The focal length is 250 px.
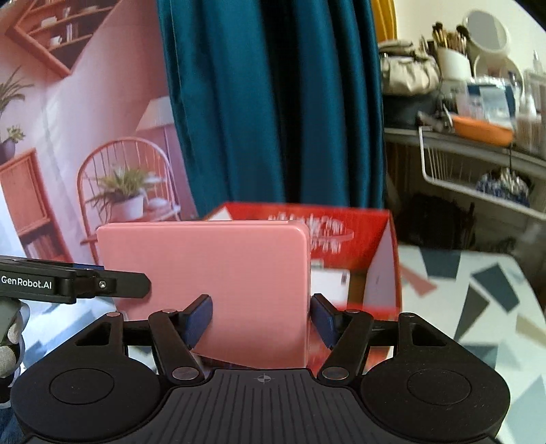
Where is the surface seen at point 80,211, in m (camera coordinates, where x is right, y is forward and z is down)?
(-0.712, 0.820, -0.108)

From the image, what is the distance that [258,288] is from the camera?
131mm

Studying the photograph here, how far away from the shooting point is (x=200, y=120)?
0.514 metres

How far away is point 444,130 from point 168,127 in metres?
0.946

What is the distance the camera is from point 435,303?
0.336 metres

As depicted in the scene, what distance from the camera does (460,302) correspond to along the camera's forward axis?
321mm

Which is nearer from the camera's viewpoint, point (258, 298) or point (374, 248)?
point (258, 298)

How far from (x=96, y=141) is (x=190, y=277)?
943 mm

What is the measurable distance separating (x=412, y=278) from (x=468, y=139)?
310mm

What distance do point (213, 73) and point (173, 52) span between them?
10.6 centimetres

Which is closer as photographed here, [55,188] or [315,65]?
[315,65]

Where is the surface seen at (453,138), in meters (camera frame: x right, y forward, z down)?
(0.400, 0.389, -0.209)

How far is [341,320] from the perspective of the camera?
9.3 cm

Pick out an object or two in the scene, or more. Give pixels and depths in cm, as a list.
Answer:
- pink box (212, 266): 13.9 cm

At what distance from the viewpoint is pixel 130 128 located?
0.830m

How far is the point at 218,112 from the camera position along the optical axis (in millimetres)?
496

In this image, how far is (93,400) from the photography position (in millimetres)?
40

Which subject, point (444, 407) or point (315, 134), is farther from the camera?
point (315, 134)
